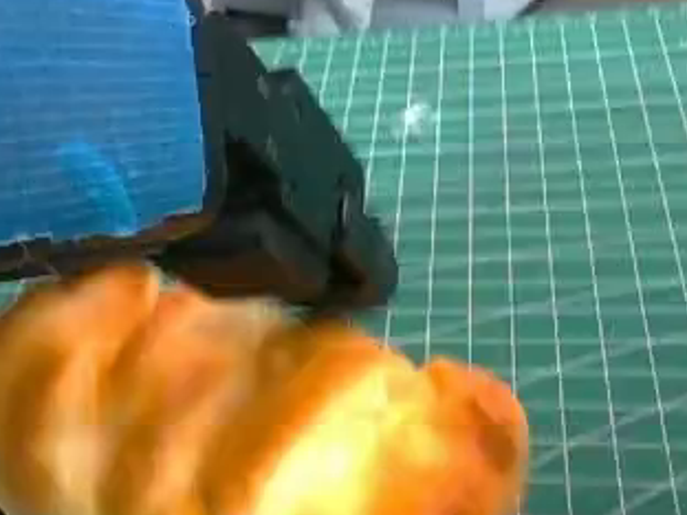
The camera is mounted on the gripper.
Measured from the camera, point [628, 192] is 10 in away.
From where the picture was taken, point [397, 214] is about 10 in away.
Of point [641, 342] and point [685, 64], nearest the camera position is point [641, 342].
